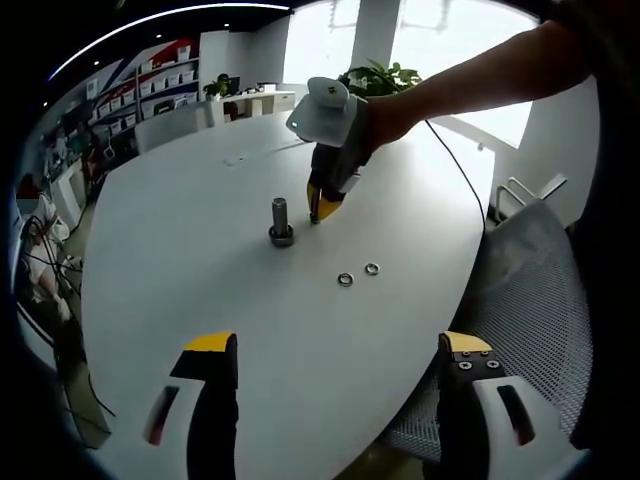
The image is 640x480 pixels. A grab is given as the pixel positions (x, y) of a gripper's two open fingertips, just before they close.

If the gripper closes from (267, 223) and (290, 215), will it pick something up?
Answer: Yes

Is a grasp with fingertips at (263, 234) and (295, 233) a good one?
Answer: No

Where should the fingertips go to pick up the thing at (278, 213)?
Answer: [[265, 221], [295, 221]]

